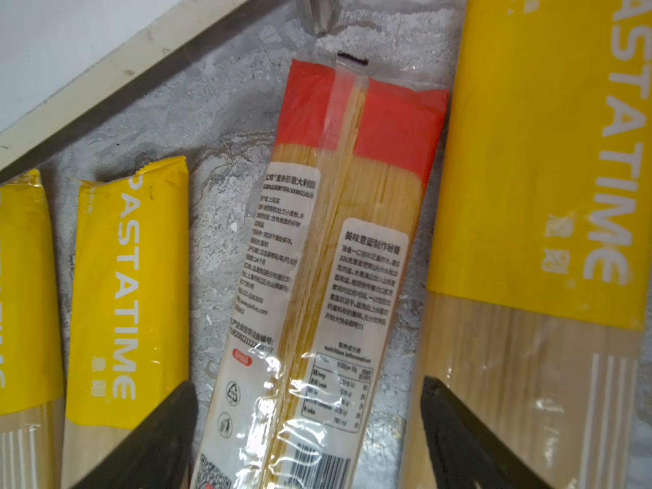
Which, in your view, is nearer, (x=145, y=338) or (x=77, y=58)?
(x=77, y=58)

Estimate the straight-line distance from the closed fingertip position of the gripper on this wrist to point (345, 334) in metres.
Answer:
0.04

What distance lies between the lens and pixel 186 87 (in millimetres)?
194

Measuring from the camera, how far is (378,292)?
0.14m

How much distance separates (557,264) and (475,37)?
0.11 m

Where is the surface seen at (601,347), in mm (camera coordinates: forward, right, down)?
(116, 108, 38)

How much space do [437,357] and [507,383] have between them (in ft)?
0.09

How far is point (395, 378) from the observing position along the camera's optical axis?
0.15 m

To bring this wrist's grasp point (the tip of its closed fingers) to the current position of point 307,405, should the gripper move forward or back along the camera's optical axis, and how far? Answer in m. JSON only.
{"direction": "forward", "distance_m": 0.039}

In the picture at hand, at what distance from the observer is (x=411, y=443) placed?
14.2 centimetres

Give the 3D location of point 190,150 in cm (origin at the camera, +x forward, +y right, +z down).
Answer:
(18.9, -9.8, -6.2)

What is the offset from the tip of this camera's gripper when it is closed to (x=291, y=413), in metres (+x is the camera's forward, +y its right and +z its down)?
(0.039, -0.012, 0.028)

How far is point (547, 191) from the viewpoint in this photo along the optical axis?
12.3 cm

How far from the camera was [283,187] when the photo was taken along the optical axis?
0.478 ft

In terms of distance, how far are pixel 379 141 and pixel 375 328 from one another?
89 millimetres

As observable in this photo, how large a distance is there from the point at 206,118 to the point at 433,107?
0.488ft

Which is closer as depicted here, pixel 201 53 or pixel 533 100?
pixel 533 100

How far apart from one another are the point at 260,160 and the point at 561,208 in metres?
0.16

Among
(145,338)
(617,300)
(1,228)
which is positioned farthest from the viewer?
(1,228)

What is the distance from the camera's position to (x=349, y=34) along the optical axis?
17.4cm

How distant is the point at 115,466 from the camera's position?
0.193ft

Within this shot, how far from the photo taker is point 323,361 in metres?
0.14

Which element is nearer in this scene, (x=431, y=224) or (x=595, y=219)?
(x=595, y=219)

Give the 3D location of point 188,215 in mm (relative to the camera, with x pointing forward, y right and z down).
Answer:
(185, -96, -19)

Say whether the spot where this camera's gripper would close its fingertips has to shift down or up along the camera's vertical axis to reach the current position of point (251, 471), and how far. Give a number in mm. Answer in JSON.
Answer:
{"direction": "down", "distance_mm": 56}

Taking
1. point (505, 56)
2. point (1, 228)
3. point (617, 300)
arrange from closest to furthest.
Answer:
point (617, 300), point (505, 56), point (1, 228)
